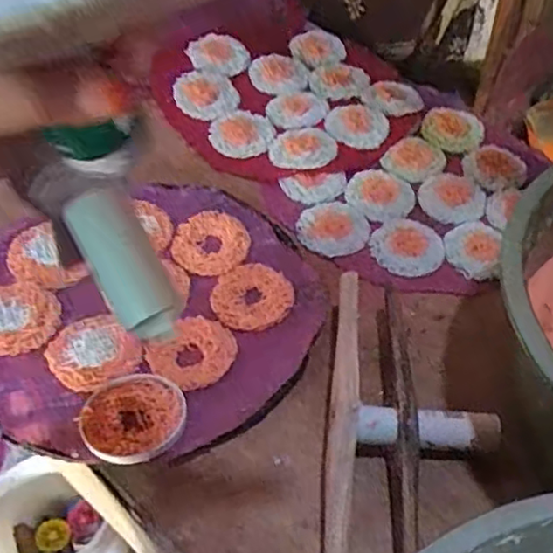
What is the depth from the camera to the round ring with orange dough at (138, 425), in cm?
55.5
